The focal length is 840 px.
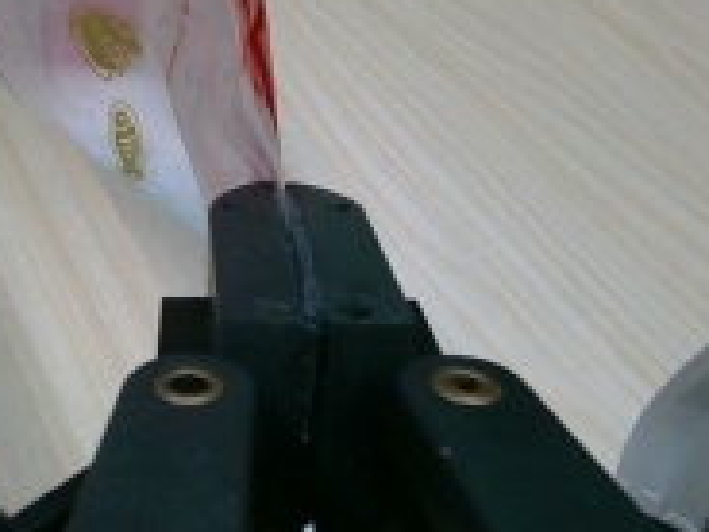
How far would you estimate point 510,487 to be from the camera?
6.5 cm

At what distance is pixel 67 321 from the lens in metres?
0.30

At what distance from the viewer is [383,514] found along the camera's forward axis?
3.30 inches

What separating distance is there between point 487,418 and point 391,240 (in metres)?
0.27

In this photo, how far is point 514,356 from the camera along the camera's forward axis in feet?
1.04

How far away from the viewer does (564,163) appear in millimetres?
370

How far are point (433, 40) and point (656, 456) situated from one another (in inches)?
10.41

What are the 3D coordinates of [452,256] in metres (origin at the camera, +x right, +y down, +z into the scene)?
(0.036, -0.004, 0.336)

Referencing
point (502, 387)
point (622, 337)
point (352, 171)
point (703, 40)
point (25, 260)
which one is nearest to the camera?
point (502, 387)

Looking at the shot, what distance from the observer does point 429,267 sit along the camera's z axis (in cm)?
33.2

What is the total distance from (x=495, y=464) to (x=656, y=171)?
332 millimetres

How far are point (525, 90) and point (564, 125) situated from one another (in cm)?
2.4

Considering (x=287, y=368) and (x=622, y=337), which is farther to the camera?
(x=622, y=337)

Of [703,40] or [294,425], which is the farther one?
[703,40]

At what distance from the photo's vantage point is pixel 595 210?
1.177ft

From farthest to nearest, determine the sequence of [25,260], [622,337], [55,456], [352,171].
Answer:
1. [352,171]
2. [622,337]
3. [25,260]
4. [55,456]

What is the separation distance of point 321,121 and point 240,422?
305mm

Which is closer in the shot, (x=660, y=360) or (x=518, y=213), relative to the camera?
(x=660, y=360)

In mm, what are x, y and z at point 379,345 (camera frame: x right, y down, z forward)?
(2, 7, 83)

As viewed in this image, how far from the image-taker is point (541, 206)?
0.36 meters

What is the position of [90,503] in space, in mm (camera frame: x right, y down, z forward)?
(-19, 17, 58)

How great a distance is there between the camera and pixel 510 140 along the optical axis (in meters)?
0.37
